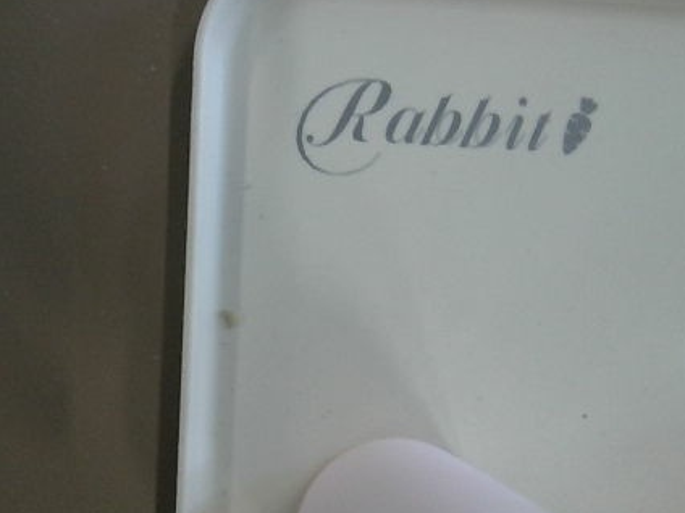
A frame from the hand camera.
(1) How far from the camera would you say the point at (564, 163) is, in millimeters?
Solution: 228 mm
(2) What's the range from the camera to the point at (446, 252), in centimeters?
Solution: 22.5 cm
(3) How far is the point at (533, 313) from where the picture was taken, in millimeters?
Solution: 230 mm
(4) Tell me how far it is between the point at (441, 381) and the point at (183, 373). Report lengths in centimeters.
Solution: 7.7 cm
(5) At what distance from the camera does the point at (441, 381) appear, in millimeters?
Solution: 227 mm
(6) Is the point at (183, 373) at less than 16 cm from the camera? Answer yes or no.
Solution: no
